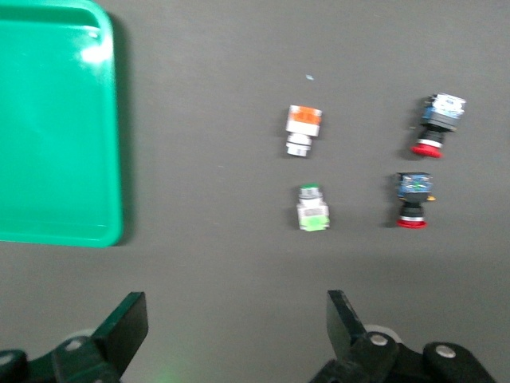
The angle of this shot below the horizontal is 77°.
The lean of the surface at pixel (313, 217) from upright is 87°.
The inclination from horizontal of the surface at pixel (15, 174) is 0°.
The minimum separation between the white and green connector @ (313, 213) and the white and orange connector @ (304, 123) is 0.038m.
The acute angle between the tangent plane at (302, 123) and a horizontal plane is 1°.
